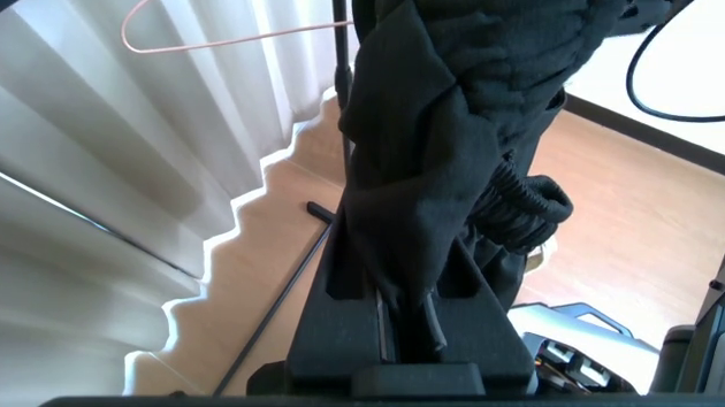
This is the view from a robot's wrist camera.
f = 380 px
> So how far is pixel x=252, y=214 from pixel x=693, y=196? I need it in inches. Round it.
67 inches
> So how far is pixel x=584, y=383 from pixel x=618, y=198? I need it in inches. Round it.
30 inches
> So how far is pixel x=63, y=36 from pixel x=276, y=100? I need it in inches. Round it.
28 inches
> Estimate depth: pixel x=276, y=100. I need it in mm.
1329 millimeters
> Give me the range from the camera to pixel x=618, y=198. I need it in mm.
1452 millimeters
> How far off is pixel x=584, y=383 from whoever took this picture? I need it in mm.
1029 millimeters
